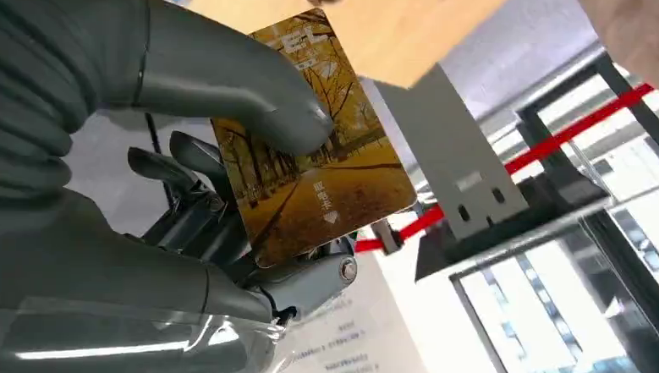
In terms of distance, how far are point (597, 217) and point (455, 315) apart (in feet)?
4.72

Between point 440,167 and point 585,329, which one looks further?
point 585,329

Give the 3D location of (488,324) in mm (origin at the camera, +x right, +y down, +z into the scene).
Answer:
(1531, 1331, 3546)

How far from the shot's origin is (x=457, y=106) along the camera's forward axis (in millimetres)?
1059

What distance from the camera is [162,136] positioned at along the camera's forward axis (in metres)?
1.67

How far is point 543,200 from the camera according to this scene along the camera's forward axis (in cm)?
91.4

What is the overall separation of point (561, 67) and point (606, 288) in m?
1.78

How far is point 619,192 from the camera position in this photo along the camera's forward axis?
2.83 metres

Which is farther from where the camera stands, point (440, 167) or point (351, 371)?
point (351, 371)

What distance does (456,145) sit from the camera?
3.415ft

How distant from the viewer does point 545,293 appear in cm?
323.6

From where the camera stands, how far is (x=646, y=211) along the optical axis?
8.927 feet

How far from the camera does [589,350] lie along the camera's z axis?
305.1cm

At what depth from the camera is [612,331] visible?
2.94 meters

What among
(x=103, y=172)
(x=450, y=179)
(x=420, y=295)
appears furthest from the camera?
(x=420, y=295)

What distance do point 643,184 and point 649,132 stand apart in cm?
41.8

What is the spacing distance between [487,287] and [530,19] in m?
2.47

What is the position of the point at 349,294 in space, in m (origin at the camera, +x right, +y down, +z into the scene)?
(0.180, 0.972, 3.289)

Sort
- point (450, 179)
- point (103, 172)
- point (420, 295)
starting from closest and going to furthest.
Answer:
point (450, 179) < point (103, 172) < point (420, 295)

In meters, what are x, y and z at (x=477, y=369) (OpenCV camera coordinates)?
(1.302, 1.610, 3.231)

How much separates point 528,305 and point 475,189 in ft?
9.59

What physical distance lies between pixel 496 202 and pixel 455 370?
260.6 cm

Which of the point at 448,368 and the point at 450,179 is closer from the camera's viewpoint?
the point at 450,179
